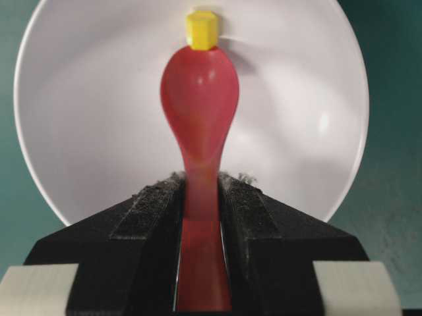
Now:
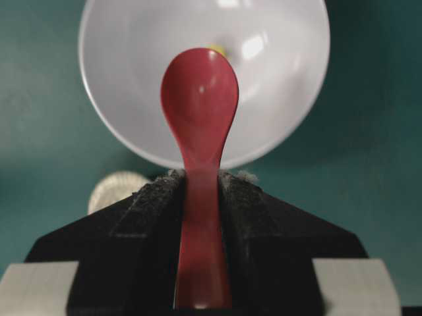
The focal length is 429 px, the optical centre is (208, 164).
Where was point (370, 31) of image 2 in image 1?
[412, 70]
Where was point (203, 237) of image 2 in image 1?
moved
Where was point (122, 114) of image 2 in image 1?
[80, 185]
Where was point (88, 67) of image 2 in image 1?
[31, 128]
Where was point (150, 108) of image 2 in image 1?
[119, 164]
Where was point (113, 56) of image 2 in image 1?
[66, 103]
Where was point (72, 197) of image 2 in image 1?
[29, 243]
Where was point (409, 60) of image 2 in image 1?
out of view
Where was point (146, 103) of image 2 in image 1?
[113, 157]
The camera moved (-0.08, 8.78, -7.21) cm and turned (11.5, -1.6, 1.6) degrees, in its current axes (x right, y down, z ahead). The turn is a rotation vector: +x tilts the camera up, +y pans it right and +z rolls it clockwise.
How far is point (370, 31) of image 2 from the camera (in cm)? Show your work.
In image 1: (412, 70)
Lens distortion: small
With the camera's turn undone = (412, 70) rotated by (-11.5, 1.6, -1.6) degrees = (420, 151)
Shift in y = 151 - 31 = 120 px
Pixels from centre = 151 - 164 = -13 px
Depth = (focal length * move down - pixels from centre * move ahead) / shift = (429 * 8.78 - (-13) * (-7.21)) / 120 = (3766.62 - 93.73) / 120 = 3672.89 / 120 = 30.6 cm
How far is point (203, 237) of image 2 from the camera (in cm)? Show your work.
In image 1: it moved, so can't triangulate
Depth: about 14.9 cm
